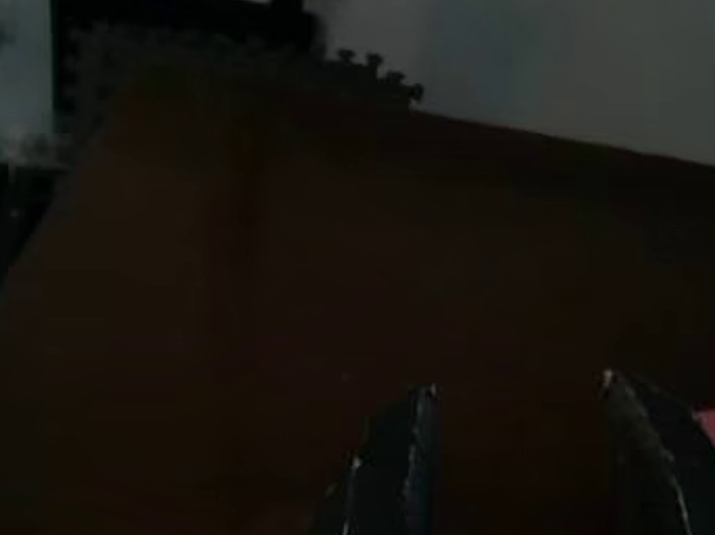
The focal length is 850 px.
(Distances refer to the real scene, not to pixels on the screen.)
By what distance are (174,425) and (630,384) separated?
0.274 m

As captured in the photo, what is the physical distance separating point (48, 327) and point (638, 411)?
33.9cm

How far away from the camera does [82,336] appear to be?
38.8 cm

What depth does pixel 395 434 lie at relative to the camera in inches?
3.80

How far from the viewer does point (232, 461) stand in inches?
13.28

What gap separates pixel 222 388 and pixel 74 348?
6.5cm

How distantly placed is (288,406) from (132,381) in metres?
0.065

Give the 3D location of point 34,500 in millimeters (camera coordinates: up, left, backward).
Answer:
(-82, 111, -311)

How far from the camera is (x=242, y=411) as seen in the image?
1.187 ft

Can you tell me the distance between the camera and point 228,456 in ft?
1.114

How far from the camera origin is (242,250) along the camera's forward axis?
1.545ft

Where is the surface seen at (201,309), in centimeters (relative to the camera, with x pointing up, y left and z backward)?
(-2.1, 7.2, -41.9)

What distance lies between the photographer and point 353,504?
0.272ft

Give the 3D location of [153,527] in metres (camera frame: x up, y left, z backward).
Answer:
(-0.091, 0.070, -0.306)

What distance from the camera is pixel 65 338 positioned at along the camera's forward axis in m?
0.385

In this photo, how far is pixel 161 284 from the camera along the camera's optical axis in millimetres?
430
